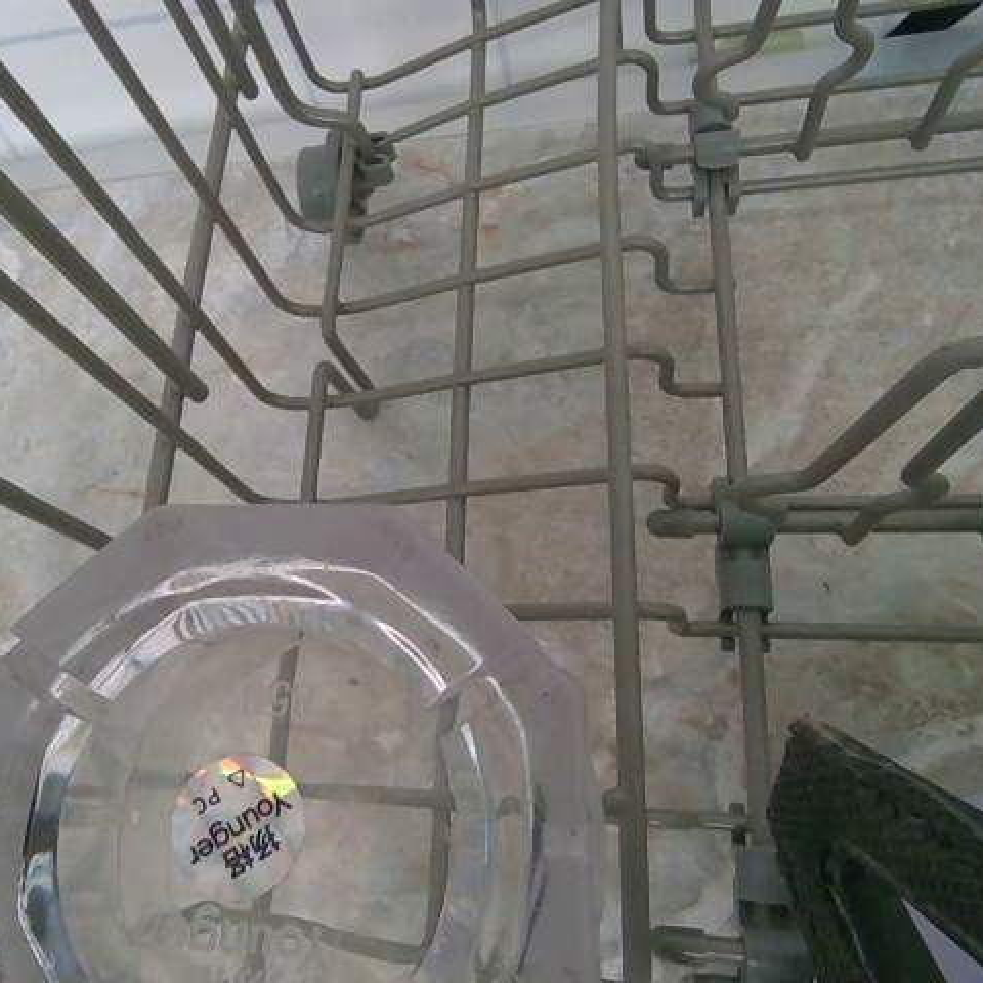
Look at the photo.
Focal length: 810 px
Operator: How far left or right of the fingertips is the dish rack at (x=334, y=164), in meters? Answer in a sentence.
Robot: The sideways correction needed to align the end effector with the dish rack at (x=334, y=164) is 0.018 meters to the left.
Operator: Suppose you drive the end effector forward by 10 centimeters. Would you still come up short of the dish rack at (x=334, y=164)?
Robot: yes
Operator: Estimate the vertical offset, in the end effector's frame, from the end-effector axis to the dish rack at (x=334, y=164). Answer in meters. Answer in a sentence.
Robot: For the arm to point straight at the dish rack at (x=334, y=164), its up/down shift in the tool frame is 0.049 meters up.
